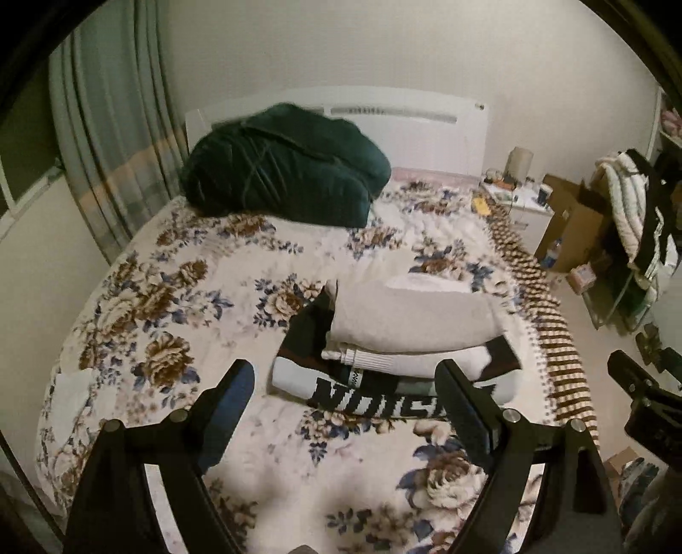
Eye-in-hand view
Estimate how far the spot at pixel <491, 157> lies from the spot at pixel <187, 271> in the physical scene. Use centimetres. Answer: 169 cm
is there a floral bedspread here
True or false? Answer: true
Would you say the spot at pixel <406, 414> sits under 20 cm away from the camera? True or false? Answer: false
